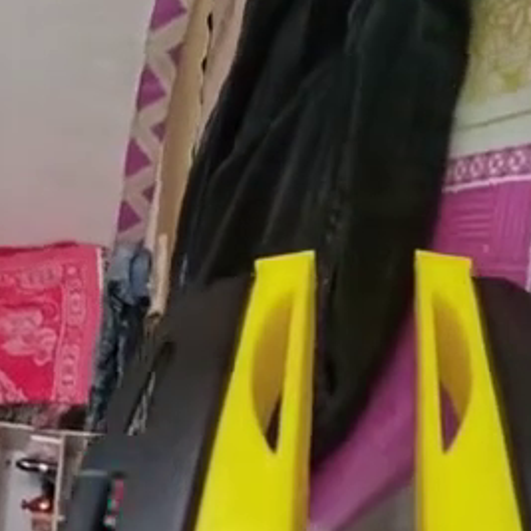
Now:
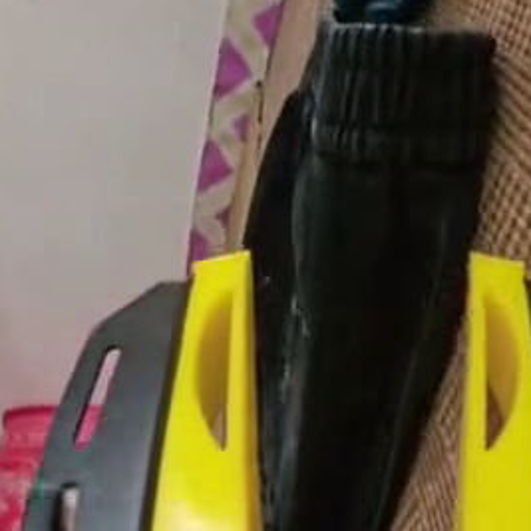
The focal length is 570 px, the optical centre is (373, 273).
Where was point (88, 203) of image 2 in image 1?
[44, 39]
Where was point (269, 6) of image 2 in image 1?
out of view
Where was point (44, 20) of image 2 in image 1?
out of view
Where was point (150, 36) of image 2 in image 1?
out of view
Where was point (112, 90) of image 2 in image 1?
out of view
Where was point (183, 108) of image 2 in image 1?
out of view
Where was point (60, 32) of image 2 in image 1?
out of view
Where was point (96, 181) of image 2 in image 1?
[53, 17]
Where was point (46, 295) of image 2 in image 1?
out of view
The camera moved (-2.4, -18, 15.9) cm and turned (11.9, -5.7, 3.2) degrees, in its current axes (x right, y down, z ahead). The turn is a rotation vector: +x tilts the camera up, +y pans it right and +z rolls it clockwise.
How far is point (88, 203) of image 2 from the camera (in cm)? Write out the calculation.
In image 1: (44, 39)
Lens distortion: too large to triangulate
Depth by eye ≈ 244.7 cm
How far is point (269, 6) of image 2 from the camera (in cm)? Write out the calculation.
In image 1: out of view, so can't triangulate
Depth by eye ≈ 202.1 cm
